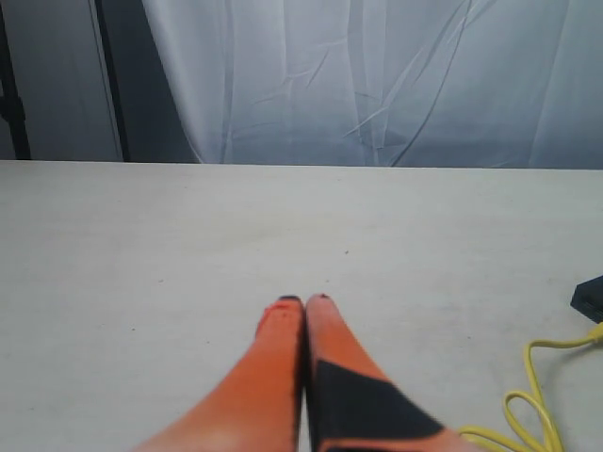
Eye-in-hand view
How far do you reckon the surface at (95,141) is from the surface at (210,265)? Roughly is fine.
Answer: 73 centimeters
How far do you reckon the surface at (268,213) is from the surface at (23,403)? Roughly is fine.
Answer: 33 centimeters
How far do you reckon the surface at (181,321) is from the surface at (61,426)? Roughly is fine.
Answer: 12 centimeters
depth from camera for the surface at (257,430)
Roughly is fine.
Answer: 6 centimeters
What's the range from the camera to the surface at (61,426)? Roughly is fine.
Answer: 33 centimeters
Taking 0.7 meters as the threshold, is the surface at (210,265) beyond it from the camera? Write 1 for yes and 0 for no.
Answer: 0
